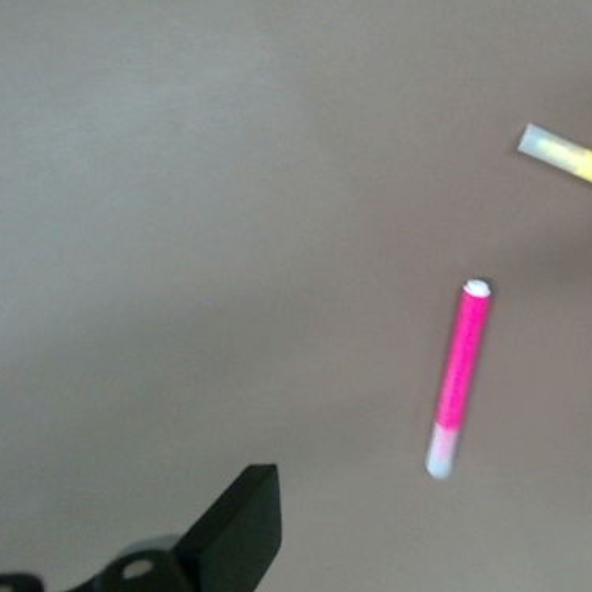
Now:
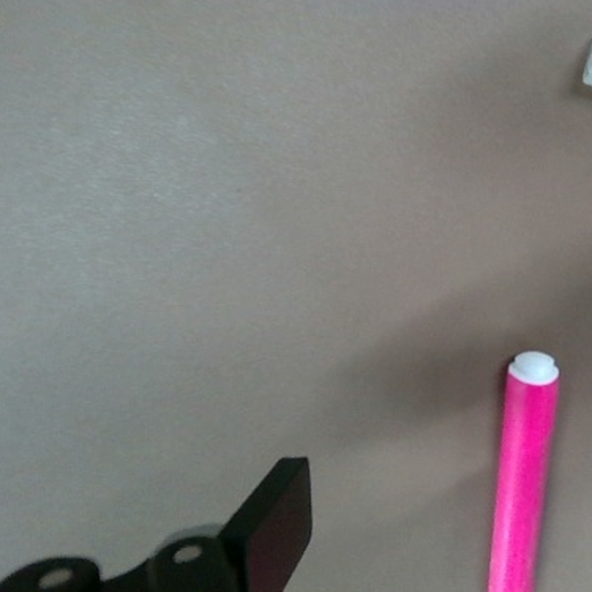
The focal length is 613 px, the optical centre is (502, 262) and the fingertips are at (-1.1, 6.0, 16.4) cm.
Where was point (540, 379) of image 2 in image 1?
[480, 294]
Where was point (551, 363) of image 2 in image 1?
[487, 287]
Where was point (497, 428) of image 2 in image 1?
[454, 317]
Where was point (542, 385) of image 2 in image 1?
[481, 297]
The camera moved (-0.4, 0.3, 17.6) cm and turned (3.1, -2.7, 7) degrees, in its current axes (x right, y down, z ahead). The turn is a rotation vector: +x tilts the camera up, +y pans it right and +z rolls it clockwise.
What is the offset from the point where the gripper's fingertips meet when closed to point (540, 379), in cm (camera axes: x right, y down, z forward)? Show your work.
Same point in image 1: (480, 294)
Lens distortion: small
Without the rotation = (480, 294) rotated by (-3.1, 2.7, -7) degrees = (515, 328)
Parallax in y = 328 - 379 = -51 px
Pixels from centre = 328 - 262 = 66 px
Depth = (focal length * move down - pixels from centre * move ahead) / parallax = (613 * 0.3 - 66 * 17.6) / (-51) = (183.9 - 1161.6) / (-51) = -977.7 / (-51) = 19.2 cm
Right of the camera = (x - centre x) * depth / focal length = (540 - 502) * 19.2 / 613 = 1.2 cm
Down from the camera = (y - centre y) * depth / focal length = (379 - 262) * 19.2 / 613 = 3.7 cm
From the fingertips = (right, down, depth) - fingertips = (1.2, 3.7, 19.2) - (-1.1, 6.0, 16.4) = (2.3, -2.3, 2.8) cm
Would closing now pinch that exact spot? no
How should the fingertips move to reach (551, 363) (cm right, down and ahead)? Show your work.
Same point in image 1: (487, 287)
Lens distortion: small
Without the rotation = (487, 287) rotated by (-3.1, 2.7, -7) degrees = (521, 320)
Parallax in y = 320 - 363 = -43 px
Pixels from centre = 320 - 262 = 58 px
Depth = (focal length * move down - pixels from centre * move ahead) / parallax = (613 * 0.3 - 58 * 17.6) / (-43) = (183.9 - 1020.8) / (-43) = -836.9 / (-43) = 19.5 cm
Right of the camera = (x - centre x) * depth / focal length = (551 - 502) * 19.5 / 613 = 1.6 cm
Down from the camera = (y - centre y) * depth / focal length = (363 - 262) * 19.5 / 613 = 3.2 cm
From the fingertips = (right, down, depth) - fingertips = (1.6, 3.2, 19.5) - (-1.1, 6.0, 16.4) = (2.7, -2.8, 3.1) cm
Would closing now pinch that exact spot? no
